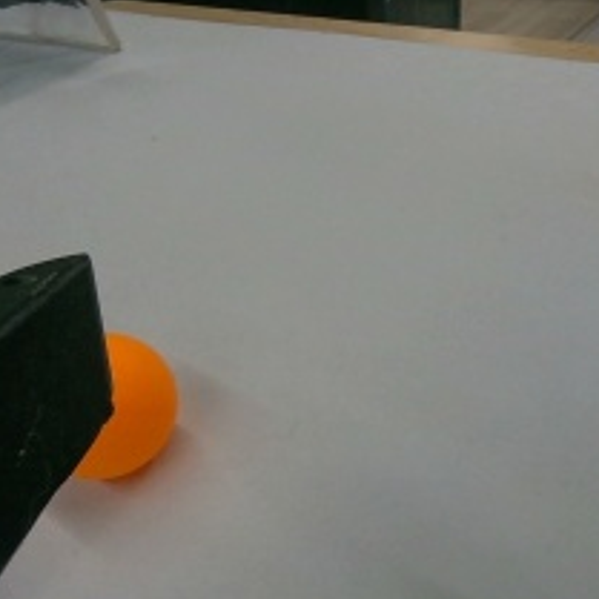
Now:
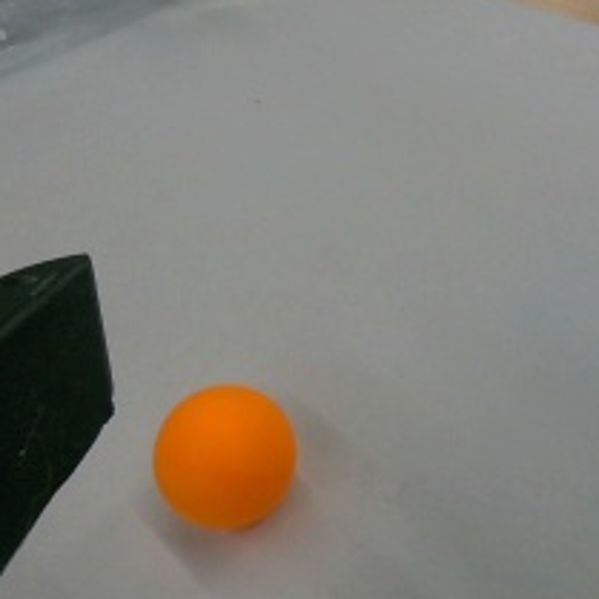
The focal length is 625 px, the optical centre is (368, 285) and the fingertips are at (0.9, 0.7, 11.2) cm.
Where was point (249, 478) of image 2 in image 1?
[129, 426]
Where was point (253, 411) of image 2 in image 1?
[134, 360]
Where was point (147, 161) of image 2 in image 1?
[44, 196]
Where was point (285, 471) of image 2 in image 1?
[166, 421]
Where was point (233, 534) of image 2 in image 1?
[108, 483]
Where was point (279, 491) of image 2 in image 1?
[160, 441]
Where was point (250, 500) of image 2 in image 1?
[129, 448]
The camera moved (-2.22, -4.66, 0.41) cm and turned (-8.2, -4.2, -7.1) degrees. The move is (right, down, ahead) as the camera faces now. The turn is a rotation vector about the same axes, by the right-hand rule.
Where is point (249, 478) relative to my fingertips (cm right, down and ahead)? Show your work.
In image 1: (129, 426)
Lens distortion: small
With the camera's turn undone = (129, 426) rotated by (8.2, 4.2, 7.1) degrees = (175, 306)
Parallax in y = 306 - 478 = -172 px
Pixels from centre = 306 - 285 = 21 px
Depth = (focal length * move down - pixels from centre * move ahead) / parallax = (625 * (-4.66) - 21 * 0.41) / (-172) = (-2912.5 - 8.61) / (-172) = -2921.11 / (-172) = 17.0 cm
Right of the camera = (x - centre x) * depth / focal length = (249 - 368) * 17.0 / 625 = -3.2 cm
Down from the camera = (y - centre y) * depth / focal length = (478 - 285) * 17.0 / 625 = 5.2 cm
Offset = (right, down, depth) - fingertips = (-3.2, 5.2, 17.0) - (0.9, 0.7, 11.2) = (-4.1, 4.5, 5.8) cm
Would closing now pinch that exact spot? no
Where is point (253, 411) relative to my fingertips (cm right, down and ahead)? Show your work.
In image 1: (134, 360)
Lens distortion: small
With the camera's turn undone = (134, 360) rotated by (8.2, 4.2, 7.1) degrees = (184, 244)
Parallax in y = 244 - 411 = -167 px
Pixels from centre = 244 - 285 = -41 px
Depth = (focal length * move down - pixels from centre * move ahead) / parallax = (625 * (-4.66) - (-41) * 0.41) / (-167) = (-2912.5 - (-16.81)) / (-167) = -2895.69 / (-167) = 17.3 cm
Right of the camera = (x - centre x) * depth / focal length = (253 - 368) * 17.3 / 625 = -3.2 cm
Down from the camera = (y - centre y) * depth / focal length = (411 - 285) * 17.3 / 625 = 3.5 cm
Offset = (right, down, depth) - fingertips = (-3.2, 3.5, 17.3) - (0.9, 0.7, 11.2) = (-4.1, 2.8, 6.1) cm
Would closing now pinch that exact spot? no
